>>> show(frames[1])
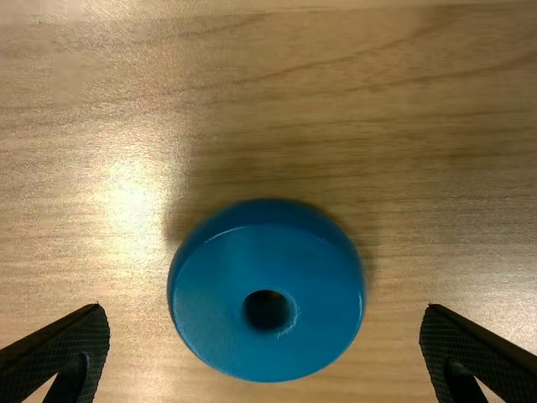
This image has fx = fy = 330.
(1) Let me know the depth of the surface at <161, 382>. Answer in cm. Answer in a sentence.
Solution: From where the picture was taken, the surface at <161, 382> is about 14.4 cm away.
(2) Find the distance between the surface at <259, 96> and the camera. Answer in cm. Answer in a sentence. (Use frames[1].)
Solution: From the lens, the surface at <259, 96> is about 10.1 cm away.
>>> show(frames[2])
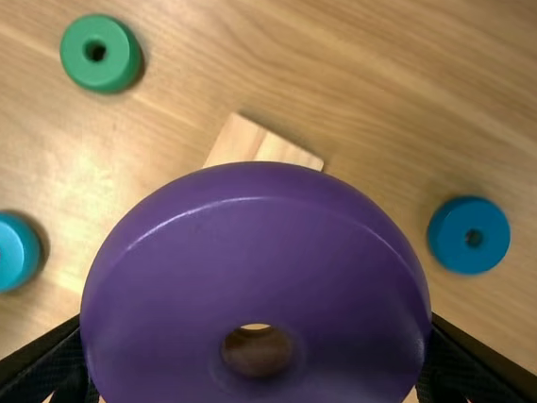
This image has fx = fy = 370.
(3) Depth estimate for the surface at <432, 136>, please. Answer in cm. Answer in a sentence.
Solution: From where the picture was taken, the surface at <432, 136> is about 31.4 cm away.
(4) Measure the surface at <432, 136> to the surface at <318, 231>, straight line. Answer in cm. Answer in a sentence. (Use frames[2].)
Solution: The distance from the surface at <432, 136> to the surface at <318, 231> is 28.5 cm.
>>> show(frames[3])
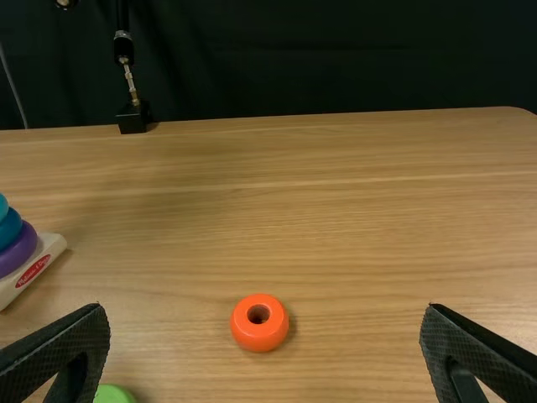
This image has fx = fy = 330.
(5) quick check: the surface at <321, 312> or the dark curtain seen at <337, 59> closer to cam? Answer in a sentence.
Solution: Comparing how far the surface at <321, 312> and the dark curtain seen at <337, 59> are from the camera, the nearer is the surface at <321, 312>.
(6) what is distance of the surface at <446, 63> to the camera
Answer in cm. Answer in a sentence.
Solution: The distance between the camera and the surface at <446, 63> comes out to 62.6 cm.
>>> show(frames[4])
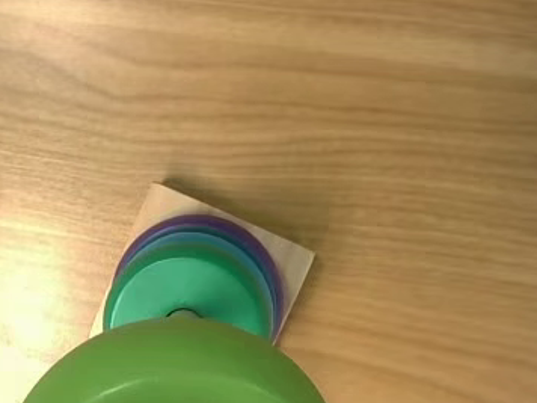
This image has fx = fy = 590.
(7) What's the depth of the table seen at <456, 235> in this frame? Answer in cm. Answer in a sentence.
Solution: Along the camera's viewing axis, the table seen at <456, 235> is 30.0 cm out.
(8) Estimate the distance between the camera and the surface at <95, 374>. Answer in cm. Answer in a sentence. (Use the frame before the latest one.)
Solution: The distance between the camera and the surface at <95, 374> comes out to 8.9 cm.
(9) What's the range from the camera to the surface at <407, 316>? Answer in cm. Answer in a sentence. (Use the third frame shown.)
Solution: The distance from the camera to the surface at <407, 316> is 25.6 cm.
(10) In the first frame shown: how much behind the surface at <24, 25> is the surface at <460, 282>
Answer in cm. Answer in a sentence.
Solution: The surface at <460, 282> sits deeper in the scene than the surface at <24, 25>, by 2.6 cm.
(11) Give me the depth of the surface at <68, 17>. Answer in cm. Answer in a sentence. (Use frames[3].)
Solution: Relative to the camera, the surface at <68, 17> sits at a depth of 60.9 cm.
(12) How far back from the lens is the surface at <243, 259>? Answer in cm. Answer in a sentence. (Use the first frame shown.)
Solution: The surface at <243, 259> is at a depth of 9.9 cm.
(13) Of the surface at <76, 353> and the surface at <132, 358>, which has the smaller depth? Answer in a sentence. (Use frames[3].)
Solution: Of the surface at <76, 353> and the surface at <132, 358>, the one in front from the camera's view is the surface at <76, 353>.
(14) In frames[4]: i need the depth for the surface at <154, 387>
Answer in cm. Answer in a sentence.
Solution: The picture puts the surface at <154, 387> at a depth of 7.9 cm.
